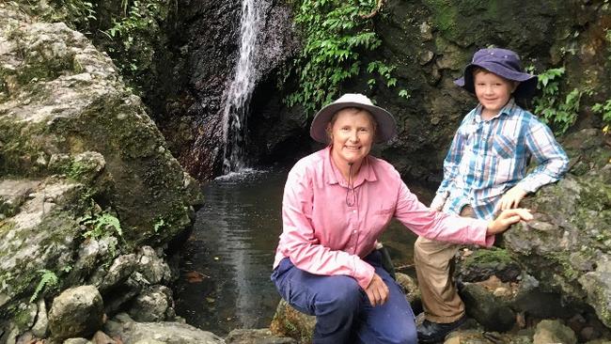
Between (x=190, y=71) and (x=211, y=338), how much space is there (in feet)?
24.6

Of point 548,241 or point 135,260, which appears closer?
point 548,241

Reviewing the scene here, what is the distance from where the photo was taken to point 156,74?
8750 mm

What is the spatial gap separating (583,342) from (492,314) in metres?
0.59

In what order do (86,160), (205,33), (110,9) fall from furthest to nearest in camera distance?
(205,33) > (110,9) > (86,160)

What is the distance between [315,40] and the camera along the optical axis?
9.74m

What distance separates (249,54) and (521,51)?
18.6 ft

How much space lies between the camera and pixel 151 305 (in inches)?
152

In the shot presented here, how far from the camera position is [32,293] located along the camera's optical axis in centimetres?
322

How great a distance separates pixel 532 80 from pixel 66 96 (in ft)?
12.4

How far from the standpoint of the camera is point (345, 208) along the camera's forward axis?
280 centimetres

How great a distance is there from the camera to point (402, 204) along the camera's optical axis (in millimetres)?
2973

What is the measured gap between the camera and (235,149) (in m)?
10.7

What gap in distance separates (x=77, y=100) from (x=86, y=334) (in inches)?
84.9

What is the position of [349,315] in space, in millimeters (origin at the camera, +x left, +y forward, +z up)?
(-233, 2656, -764)

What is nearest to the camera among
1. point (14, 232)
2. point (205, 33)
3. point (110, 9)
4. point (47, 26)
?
point (14, 232)

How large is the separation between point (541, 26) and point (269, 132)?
5984 millimetres

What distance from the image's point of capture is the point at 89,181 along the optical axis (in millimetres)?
3977

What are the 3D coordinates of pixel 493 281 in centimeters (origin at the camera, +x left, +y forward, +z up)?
(-157, 417, -92)

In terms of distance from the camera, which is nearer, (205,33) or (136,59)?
(136,59)

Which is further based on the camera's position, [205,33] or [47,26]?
[205,33]

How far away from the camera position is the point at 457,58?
7.78 m

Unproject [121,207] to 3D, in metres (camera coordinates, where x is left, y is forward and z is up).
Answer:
(1.68, 4.57, -0.32)
